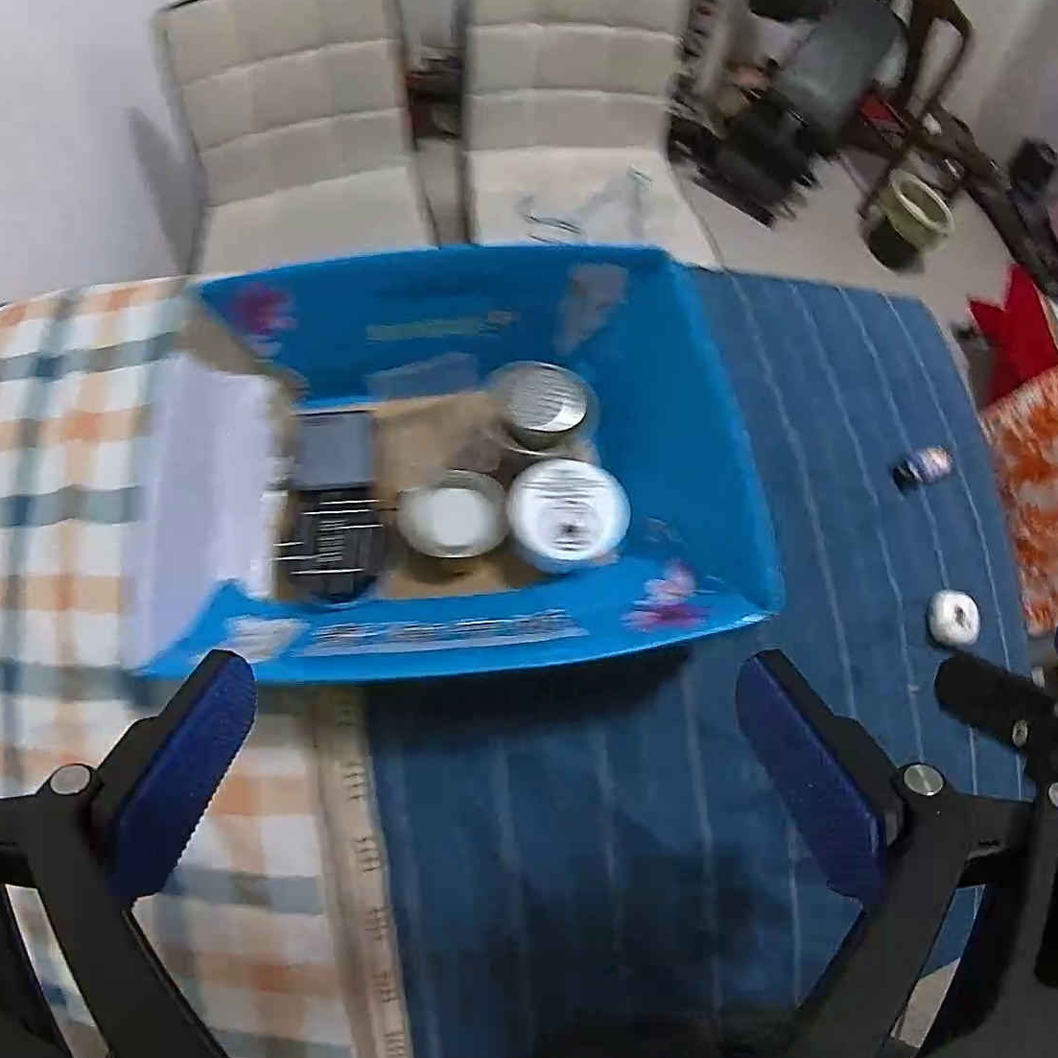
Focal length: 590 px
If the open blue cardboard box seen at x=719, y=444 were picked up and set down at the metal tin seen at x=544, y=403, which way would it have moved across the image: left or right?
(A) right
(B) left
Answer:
B
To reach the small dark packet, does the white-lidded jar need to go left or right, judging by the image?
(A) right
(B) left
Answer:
A
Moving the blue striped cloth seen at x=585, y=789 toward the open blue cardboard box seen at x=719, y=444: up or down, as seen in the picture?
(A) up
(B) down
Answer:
A
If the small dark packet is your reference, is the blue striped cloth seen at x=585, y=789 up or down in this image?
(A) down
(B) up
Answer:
A
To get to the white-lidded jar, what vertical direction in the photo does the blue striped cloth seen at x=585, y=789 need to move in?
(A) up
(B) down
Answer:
A
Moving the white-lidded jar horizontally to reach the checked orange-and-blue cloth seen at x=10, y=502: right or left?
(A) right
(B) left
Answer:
B
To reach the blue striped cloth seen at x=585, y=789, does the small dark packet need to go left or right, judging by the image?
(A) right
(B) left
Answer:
B
